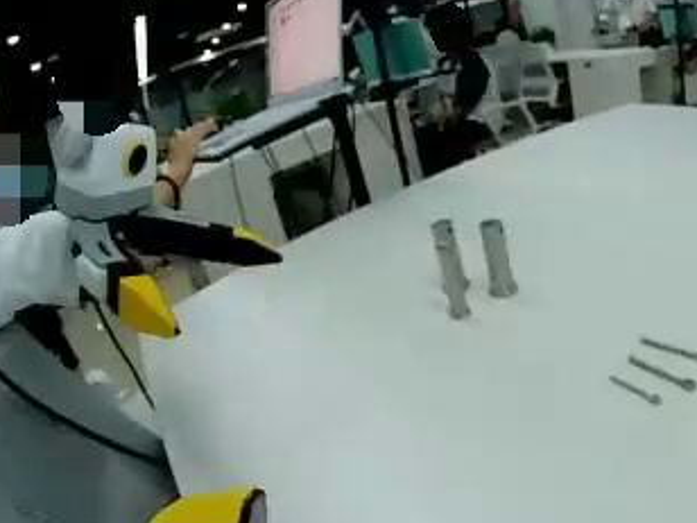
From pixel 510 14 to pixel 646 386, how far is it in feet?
20.38

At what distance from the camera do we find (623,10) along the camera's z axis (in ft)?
12.13

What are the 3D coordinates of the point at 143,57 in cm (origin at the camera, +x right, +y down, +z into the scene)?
(-250.2, -223.4, 481.1)

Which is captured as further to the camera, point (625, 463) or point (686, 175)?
point (686, 175)

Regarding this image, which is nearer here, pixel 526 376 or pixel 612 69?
pixel 526 376

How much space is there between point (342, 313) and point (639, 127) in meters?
0.72

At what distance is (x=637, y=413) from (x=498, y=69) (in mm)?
2587

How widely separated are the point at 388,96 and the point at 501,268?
1.75 m

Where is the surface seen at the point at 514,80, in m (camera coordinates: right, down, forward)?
(0.866, -1.025, 2.436)

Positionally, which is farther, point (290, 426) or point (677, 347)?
point (290, 426)

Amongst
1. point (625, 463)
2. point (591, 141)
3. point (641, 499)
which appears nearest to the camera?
point (641, 499)

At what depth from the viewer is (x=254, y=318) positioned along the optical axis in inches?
20.10

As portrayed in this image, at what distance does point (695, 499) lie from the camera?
16.1 centimetres

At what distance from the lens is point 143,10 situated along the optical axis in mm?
4555

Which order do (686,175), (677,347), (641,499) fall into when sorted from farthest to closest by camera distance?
(686,175) → (677,347) → (641,499)

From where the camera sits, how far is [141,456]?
34.5cm

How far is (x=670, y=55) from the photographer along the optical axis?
299.2 cm

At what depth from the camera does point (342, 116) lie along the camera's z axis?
38.00 inches

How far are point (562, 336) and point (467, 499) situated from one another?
0.488ft

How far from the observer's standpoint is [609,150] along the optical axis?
27.29 inches

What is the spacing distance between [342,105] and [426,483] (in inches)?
25.99

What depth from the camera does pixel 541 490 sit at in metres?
0.21

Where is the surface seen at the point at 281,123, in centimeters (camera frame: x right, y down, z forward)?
(-11.6, -21.6, 74.7)
